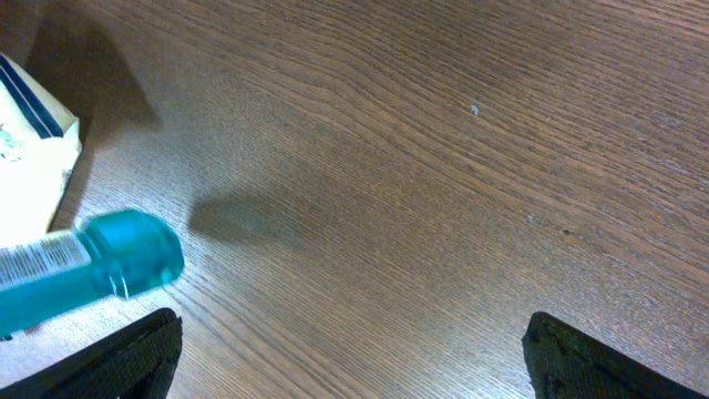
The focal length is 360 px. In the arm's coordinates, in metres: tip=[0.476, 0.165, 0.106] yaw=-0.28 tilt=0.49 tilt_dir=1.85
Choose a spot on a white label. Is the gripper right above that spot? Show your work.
White label: at (33, 261)
Going straight down, the gripper lands at: (406, 257)
Offset right in the picture ≈ -0.158 m
Offset up in the picture ≈ 0.004 m
Picture right, in the arm's axes = (cos(yaw), sin(yaw)) = (cos(-0.28), sin(-0.28)) = (0.961, -0.276)
Picture up, in the arm's axes = (-sin(yaw), cos(yaw)) = (0.276, 0.961)
Move = offset right × picture right + offset up × picture up = -0.158 × (0.961, -0.276) + 0.004 × (0.276, 0.961) = (-0.151, 0.047) m
Goal = tip + move = (0.476, 0.165) + (-0.151, 0.047) = (0.325, 0.212) m
Distance to move = √((-0.151)² + 0.047²) = 0.158 m
Lined up (within 0.02 m)? 0.158 ≥ 0.02, so no
